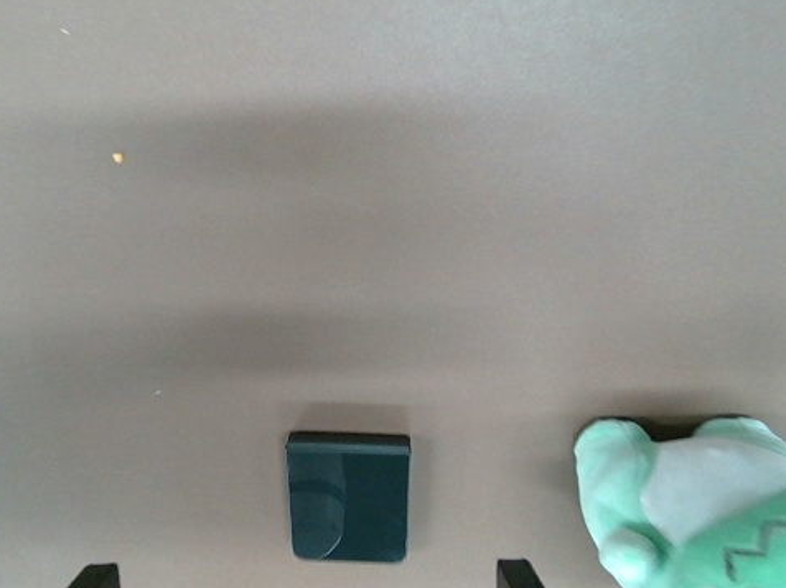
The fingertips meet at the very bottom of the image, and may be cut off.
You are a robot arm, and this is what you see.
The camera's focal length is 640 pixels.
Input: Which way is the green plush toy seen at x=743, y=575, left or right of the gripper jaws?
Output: Relative to the gripper, the green plush toy seen at x=743, y=575 is on the right.
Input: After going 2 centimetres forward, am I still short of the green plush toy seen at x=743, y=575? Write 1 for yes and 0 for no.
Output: 1
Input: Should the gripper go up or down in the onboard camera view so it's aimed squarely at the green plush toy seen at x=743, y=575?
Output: To point right at the green plush toy seen at x=743, y=575, the image-frame shift for the gripper is down.
